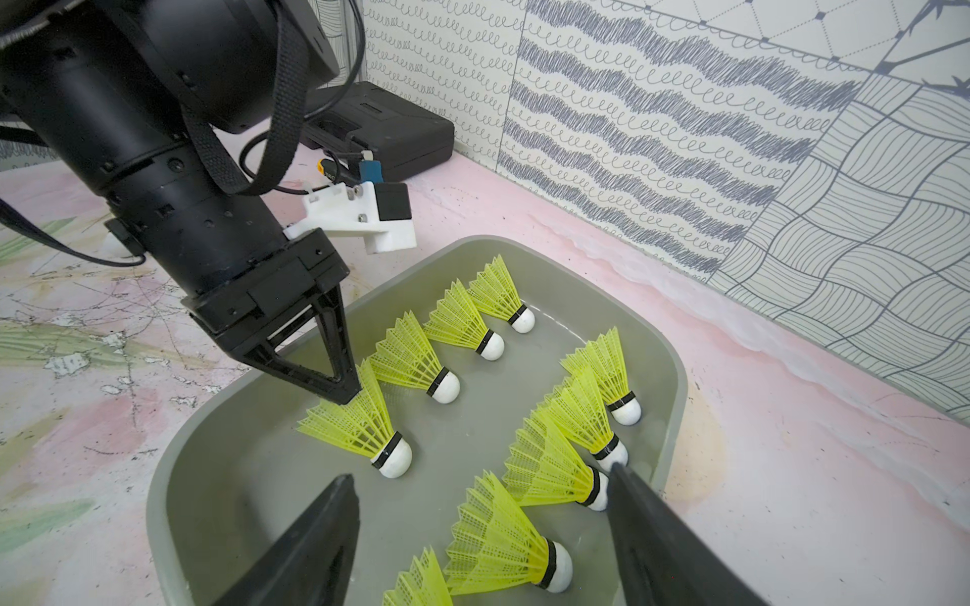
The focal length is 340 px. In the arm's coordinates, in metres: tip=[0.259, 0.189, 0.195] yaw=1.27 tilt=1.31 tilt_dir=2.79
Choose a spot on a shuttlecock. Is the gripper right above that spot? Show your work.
Shuttlecock: at (405, 362)
Spot straight below the gripper: (437, 591)
Offset right in the image ≈ -0.040 m
Offset up in the image ≈ 0.139 m
Image right, in the arm's axes = (cos(yaw), sin(yaw)) = (cos(1.27), sin(1.27)) = (0.296, 0.955)
Image up, in the arm's axes = (-sin(yaw), cos(yaw)) = (-0.955, 0.296)
Move = offset right × image right + offset up × image up = -0.040 × (0.296, 0.955) + 0.139 × (-0.955, 0.296) = (-0.145, 0.003) m
Target = tip + move = (0.259, 0.189) + (-0.145, 0.003) = (0.114, 0.192) m
Distance to move = √((-0.145)² + 0.003²) = 0.145 m
Lined up (within 0.02 m)? 0.145 ≥ 0.02, so no
